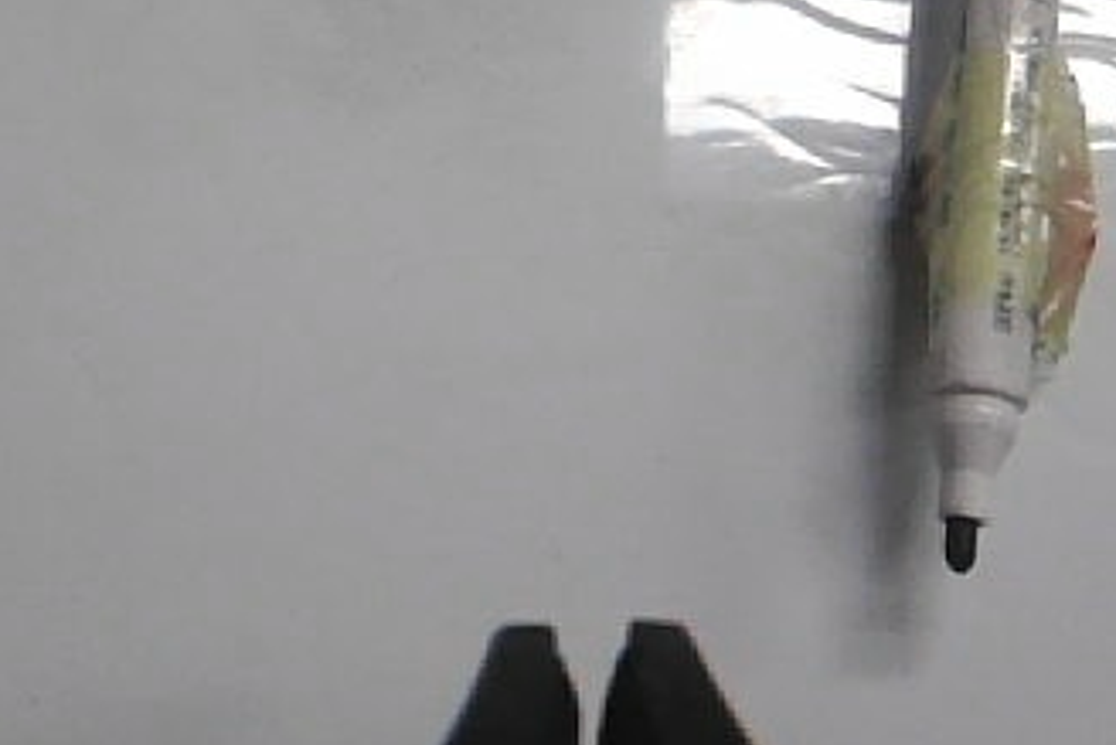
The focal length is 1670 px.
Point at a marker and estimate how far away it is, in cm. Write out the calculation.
Pixel: (985, 181)
Endpoints: (926, 178), (1048, 189)
Size in pixels = √((1048 - 926)² + (189 - 178)²) = 122 px
True size ≈ 2.0 cm
Depth = focal length × true size / size in pixels = 1670 × 2.0 / 122 = 27.4 cm
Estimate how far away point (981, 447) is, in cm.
24.4
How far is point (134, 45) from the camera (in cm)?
28.5
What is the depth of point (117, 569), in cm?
25.6
